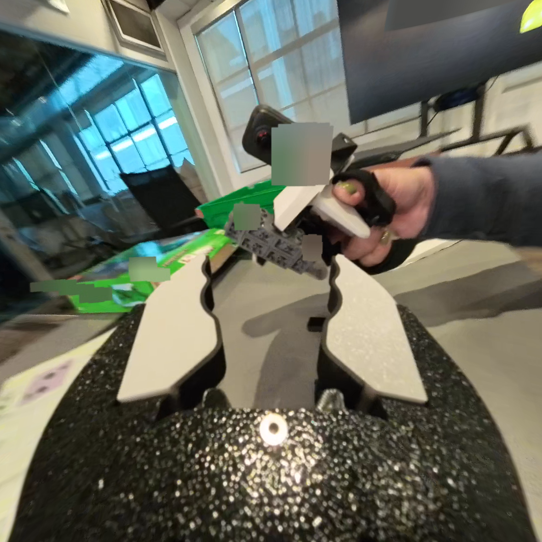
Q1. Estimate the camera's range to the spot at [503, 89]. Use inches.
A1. 101.2 inches

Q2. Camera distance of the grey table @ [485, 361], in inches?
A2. 7.0 inches

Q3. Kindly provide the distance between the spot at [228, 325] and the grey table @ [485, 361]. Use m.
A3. 0.264 metres

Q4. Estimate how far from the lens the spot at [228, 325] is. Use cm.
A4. 31.3 centimetres

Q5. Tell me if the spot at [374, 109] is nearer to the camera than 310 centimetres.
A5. yes

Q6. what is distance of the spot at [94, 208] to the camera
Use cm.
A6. 326.6 centimetres

